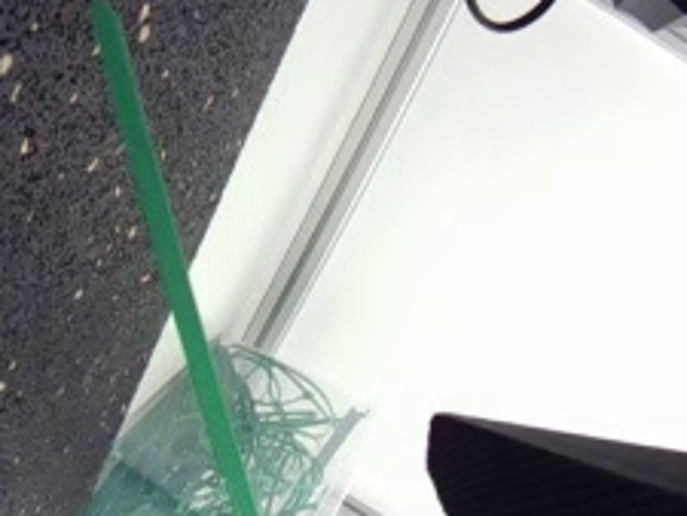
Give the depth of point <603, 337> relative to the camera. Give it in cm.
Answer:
approx. 74.5 centimeters
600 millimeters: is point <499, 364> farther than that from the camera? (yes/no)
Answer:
yes
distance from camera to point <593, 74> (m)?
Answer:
approx. 0.656 meters
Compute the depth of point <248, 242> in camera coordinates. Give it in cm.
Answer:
approx. 56.0 centimeters
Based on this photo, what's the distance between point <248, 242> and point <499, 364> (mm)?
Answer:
approx. 374 millimeters
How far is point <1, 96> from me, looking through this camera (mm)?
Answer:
approx. 154 millimeters
